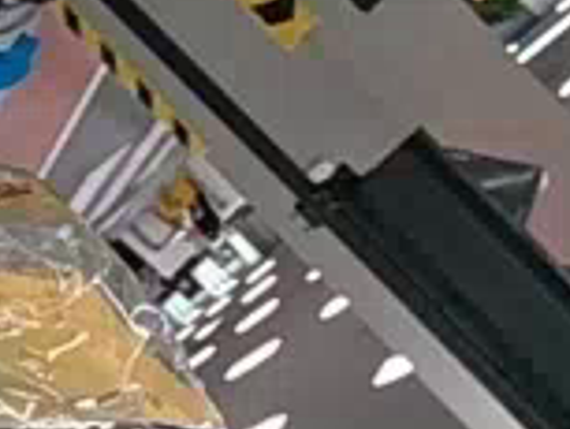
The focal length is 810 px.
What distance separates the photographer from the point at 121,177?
25.567 ft

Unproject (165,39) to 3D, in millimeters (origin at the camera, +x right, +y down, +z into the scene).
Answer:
(-253, -364, 1694)

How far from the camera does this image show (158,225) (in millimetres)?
10978

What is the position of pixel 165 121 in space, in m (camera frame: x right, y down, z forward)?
(-0.432, -0.330, 2.877)

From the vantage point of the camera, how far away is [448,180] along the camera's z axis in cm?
170.7

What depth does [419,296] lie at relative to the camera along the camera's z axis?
1719 mm

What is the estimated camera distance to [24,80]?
128.40 inches

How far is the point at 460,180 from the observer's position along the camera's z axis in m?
1.70

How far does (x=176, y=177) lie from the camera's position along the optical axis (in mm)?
10757

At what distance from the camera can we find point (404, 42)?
2703 mm

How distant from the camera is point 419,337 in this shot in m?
2.87

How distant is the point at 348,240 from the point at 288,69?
988mm

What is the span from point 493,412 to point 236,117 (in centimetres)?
168.5

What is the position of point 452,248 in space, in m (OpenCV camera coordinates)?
(0.341, 0.073, 1.729)
